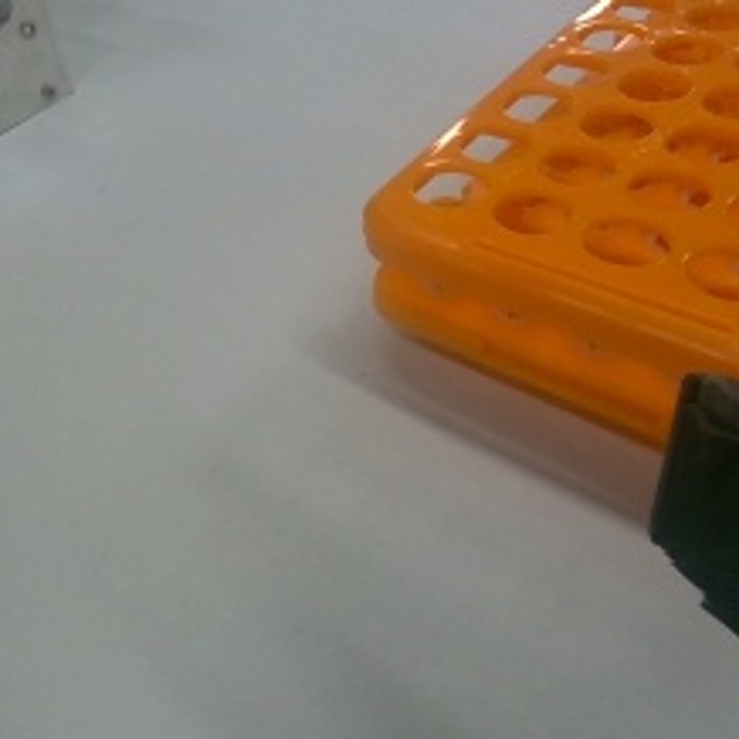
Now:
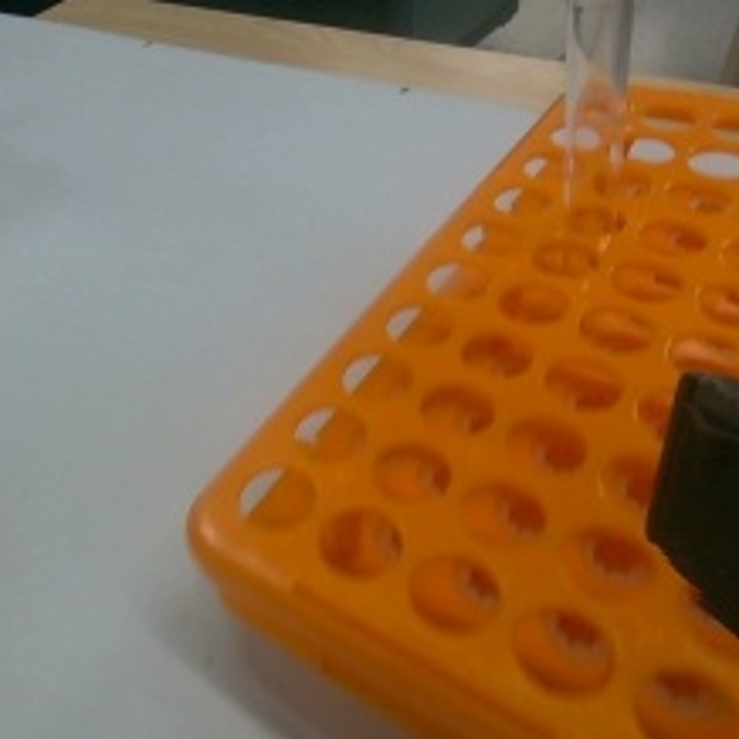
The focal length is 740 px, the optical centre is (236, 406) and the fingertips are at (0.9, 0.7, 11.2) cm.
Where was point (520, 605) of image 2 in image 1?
[692, 246]
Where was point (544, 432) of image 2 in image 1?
[704, 136]
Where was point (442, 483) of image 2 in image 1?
[607, 173]
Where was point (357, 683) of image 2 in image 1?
[517, 354]
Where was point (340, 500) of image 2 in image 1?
[510, 187]
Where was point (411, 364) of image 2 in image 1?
[571, 98]
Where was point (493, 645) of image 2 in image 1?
[667, 272]
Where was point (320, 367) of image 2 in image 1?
[483, 103]
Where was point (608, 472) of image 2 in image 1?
out of view
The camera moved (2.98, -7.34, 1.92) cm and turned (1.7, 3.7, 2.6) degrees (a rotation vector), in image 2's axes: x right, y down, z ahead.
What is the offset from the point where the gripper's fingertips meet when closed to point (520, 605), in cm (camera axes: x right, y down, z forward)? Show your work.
In image 1: (692, 246)
Lens distortion: small
Without the rotation = (692, 246) rotated by (-1.7, -3.7, -2.6) degrees = (619, 256)
Shift in y = 256 − 605 = -349 px
Pixels from centre = 256 − 406 = -150 px
Depth = (focal length × move down − pixels from centre × move ahead) ÷ shift = (740 × (-7.34) − (-150) × 1.92) ÷ (-349) = (-5431.6 − (-288)) ÷ (-349) = -5143.6 ÷ (-349) = 14.7 cm
Right of the camera = (x − centre x) × depth ÷ focal length = (520 − 236) × 14.7 ÷ 740 = 5.6 cm
Down from the camera = (y − centre y) × depth ÷ focal length = (605 − 406) × 14.7 ÷ 740 = 4.0 cm
From the fingertips = (right, down, depth) − fingertips = (5.6, 4.0, 14.7) − (0.9, 0.7, 11.2) = (4.7, 3.3, 3.5) cm
Between the fingers? no
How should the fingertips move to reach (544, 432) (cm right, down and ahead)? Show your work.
In image 1: (704, 136)
Lens distortion: small
Without the rotation = (704, 136) rotated by (-1.7, -3.7, -2.6) degrees = (624, 151)
Shift in y = 151 − 432 = -281 px
Pixels from centre = 151 − 406 = -255 px
Depth = (focal length × move down − pixels from centre × move ahead) ÷ shift = (740 × (-7.34) − (-255) × 1.92) ÷ (-281) = (-5431.6 − (-489.6)) ÷ (-281) = -4942 ÷ (-281) = 17.6 cm
Right of the camera = (x − centre x) × depth ÷ focal length = (544 − 236) × 17.6 ÷ 740 = 7.3 cm
Down from the camera = (y − centre y) × depth ÷ focal length = (432 − 406) × 17.6 ÷ 740 = 0.6 cm
From the fingertips = (right, down, depth) − fingertips = (7.3, 0.6, 17.6) − (0.9, 0.7, 11.2) = (6.4, -0.1, 6.4) cm
Between the fingers? no
